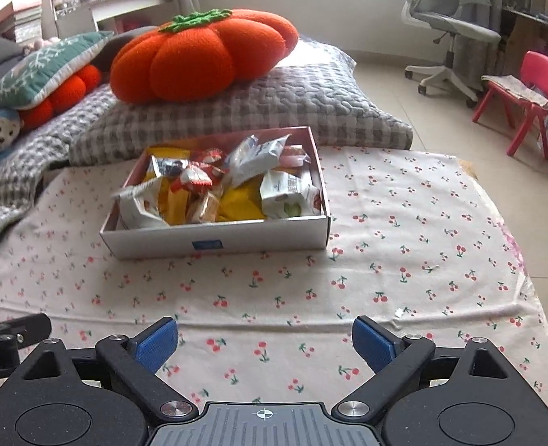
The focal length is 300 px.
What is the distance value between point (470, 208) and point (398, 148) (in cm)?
16.7

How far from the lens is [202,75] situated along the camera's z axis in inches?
16.40

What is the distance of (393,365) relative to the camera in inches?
2.78

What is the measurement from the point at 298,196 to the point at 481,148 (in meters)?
1.22

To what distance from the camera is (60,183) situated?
46.4cm

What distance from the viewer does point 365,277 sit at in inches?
11.37

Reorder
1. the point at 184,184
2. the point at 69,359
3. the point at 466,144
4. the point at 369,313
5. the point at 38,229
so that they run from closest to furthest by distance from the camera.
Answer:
the point at 69,359 → the point at 369,313 → the point at 184,184 → the point at 38,229 → the point at 466,144

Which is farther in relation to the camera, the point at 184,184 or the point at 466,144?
the point at 466,144

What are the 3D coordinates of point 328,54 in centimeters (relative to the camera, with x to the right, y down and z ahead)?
(13.8, -42.7, 67.0)

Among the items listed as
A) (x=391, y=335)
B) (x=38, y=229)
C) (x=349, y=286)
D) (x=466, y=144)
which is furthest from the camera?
(x=466, y=144)

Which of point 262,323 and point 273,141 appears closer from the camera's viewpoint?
point 262,323

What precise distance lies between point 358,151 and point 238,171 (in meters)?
0.21

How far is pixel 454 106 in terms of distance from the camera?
1.40 meters

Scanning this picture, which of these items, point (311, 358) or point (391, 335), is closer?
point (391, 335)

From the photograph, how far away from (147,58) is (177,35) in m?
0.07

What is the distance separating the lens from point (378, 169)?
1.368ft

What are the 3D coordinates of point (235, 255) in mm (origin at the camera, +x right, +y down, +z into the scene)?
(-41, 35, 318)

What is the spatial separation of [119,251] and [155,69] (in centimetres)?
29.7

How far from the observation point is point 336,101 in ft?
1.52

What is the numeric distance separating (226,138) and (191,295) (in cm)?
24.7

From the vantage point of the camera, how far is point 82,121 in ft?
1.92

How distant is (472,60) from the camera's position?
1451 millimetres

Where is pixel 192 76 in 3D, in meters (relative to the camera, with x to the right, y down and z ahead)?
(-0.124, -0.229, 0.416)
